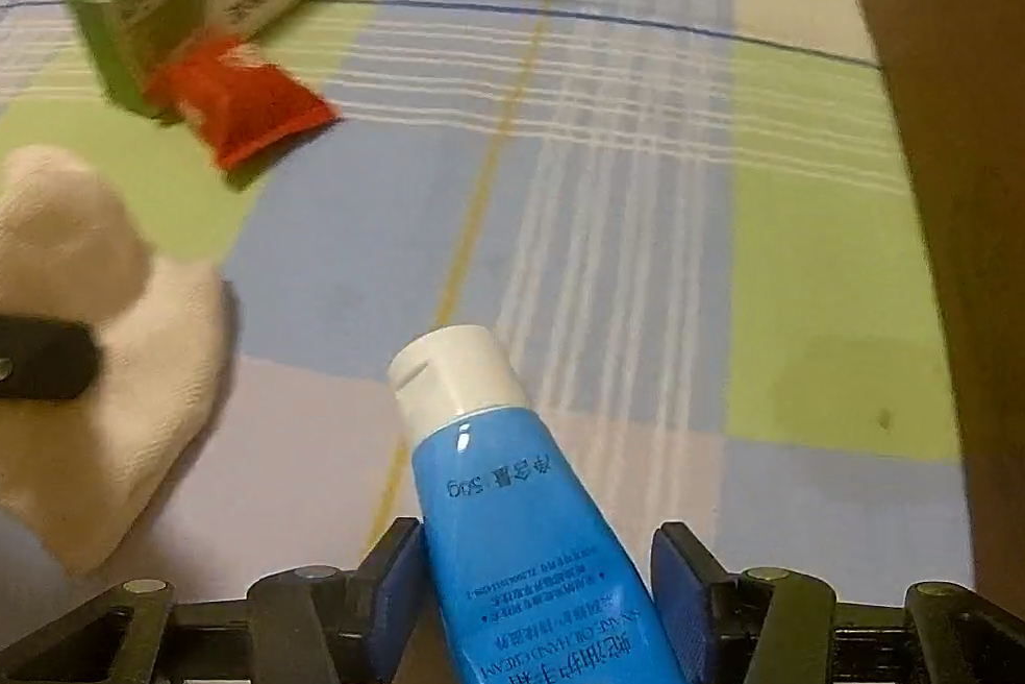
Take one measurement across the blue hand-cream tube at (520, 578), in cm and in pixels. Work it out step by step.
Actual span: about 3.2 cm
Edges: (440, 616), (615, 535)
Span in pixels = sqrt((615 - 440)^2 + (616 - 535)^2) = 193 px
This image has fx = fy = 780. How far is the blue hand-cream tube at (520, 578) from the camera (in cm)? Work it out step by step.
Depth = focal length * actual span / span in pixels = 780 * 3.2 / 193 = 12.9 cm
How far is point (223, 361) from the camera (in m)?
0.191
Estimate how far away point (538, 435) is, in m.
0.140
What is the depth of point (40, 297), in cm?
15.5
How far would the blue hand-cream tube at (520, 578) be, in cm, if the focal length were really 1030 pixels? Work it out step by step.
Depth = focal length * actual span / span in pixels = 1030 * 3.2 / 193 = 17.1 cm
